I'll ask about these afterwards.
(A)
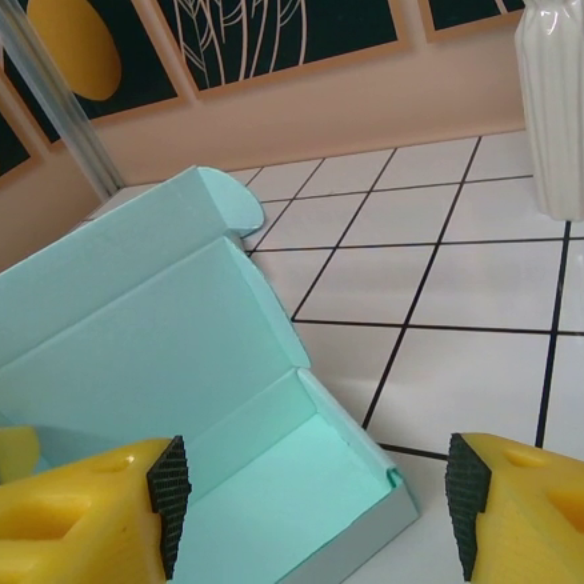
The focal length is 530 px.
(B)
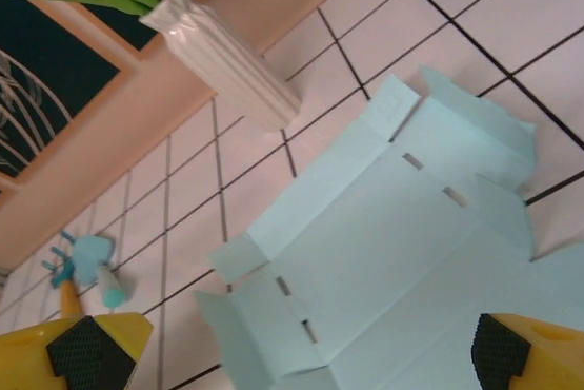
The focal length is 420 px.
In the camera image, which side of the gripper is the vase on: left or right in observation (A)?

right

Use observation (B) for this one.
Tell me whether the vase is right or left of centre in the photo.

left

